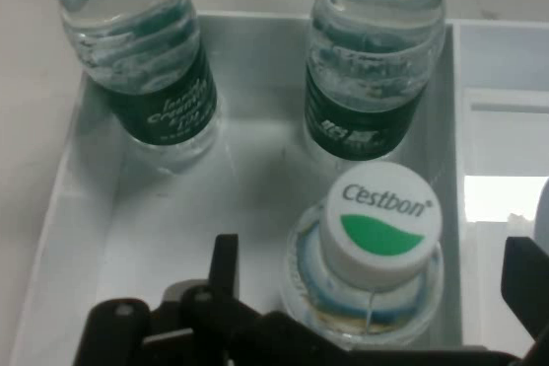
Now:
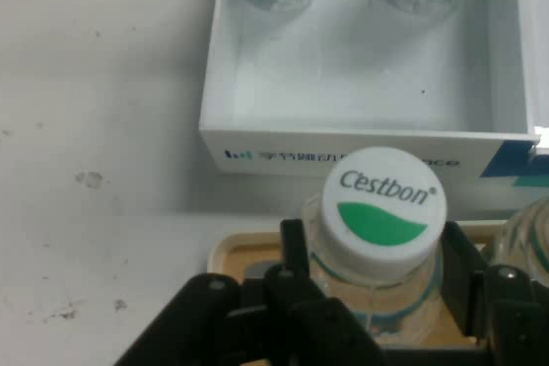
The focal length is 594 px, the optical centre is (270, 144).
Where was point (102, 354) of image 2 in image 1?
out of view
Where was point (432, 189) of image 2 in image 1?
moved
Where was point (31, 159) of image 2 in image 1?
out of view
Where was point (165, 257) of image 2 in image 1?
out of view
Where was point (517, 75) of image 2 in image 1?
[454, 306]
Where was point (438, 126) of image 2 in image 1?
hidden
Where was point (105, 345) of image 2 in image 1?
out of view
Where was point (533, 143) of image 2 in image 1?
out of view
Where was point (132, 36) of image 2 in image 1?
out of view
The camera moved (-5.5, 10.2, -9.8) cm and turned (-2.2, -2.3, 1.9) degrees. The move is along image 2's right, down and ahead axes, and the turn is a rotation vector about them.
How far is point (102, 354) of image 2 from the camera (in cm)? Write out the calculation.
Same point in image 1: out of view, so can't triangulate
Depth by eye ≈ 39.5 cm
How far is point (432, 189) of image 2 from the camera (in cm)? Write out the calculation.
Same point in image 1: it moved, so can't triangulate
Depth by eye ≈ 15.9 cm
